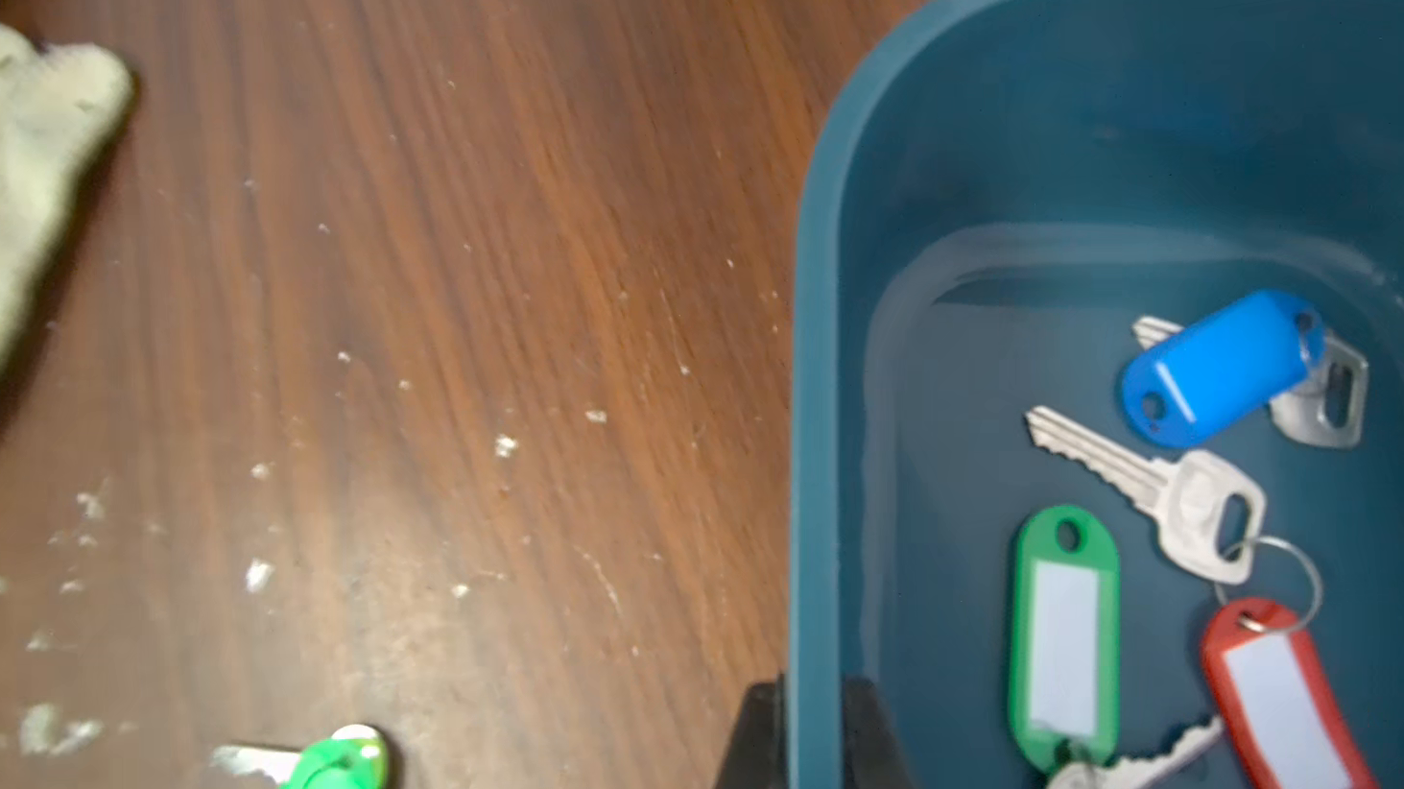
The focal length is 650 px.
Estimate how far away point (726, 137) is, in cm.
19.2
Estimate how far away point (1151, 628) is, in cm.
14.3
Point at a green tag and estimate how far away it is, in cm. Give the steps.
Position in the image: (1063, 617)
Edge pixels: (1010, 639), (1118, 641)
Size in the image = sqrt((1118 - 1010)**2 + (641 - 639)**2) = 108 px
True size ~ 2.2 cm
Depth = focal length * true size / size in the image = 650 * 2.2 / 108 = 13.2 cm
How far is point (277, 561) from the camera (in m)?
0.163
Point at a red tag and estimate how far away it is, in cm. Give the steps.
Position in the image: (1313, 785)
Edge pixels: (1244, 766), (1343, 720)
Size in the image = sqrt((1343 - 1244)**2 + (766 - 720)**2) = 109 px
True size ~ 2.2 cm
Depth = focal length * true size / size in the image = 650 * 2.2 / 109 = 13.1 cm
